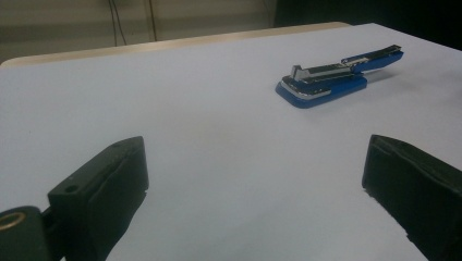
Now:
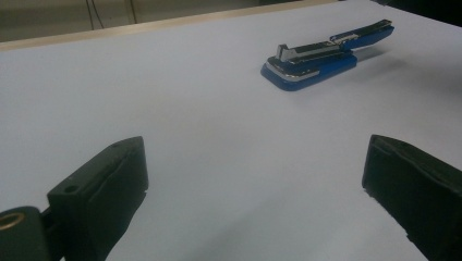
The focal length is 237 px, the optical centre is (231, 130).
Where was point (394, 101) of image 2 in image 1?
[403, 122]
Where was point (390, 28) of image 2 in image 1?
[400, 53]
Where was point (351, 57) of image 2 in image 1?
[361, 78]
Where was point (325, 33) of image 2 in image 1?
[337, 56]
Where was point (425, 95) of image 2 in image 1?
[433, 117]
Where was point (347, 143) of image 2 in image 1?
[355, 158]
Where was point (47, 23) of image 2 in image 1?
[75, 38]
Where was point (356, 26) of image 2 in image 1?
[368, 50]
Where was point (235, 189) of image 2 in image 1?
[250, 195]
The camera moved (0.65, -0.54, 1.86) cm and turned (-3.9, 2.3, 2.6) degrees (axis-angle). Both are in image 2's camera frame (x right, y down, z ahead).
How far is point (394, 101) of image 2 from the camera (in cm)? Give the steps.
Match in image 1: (403, 122)
Lens distortion: small
With the camera's turn undone = (403, 122) rotated by (3.9, -2.3, -2.6) degrees = (389, 99)
Disparity in x = 389 - 394 = -5 px, too small to triangulate
Depth by eye ≈ 26.4 cm
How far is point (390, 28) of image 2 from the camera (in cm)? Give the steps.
Match in image 1: (400, 53)
Lens distortion: small
With the camera's turn undone = (400, 53) rotated by (3.9, -2.3, -2.6) degrees = (386, 30)
Disparity in x = 386 - 390 = -4 px, too small to triangulate
Depth by eye ≈ 33.8 cm
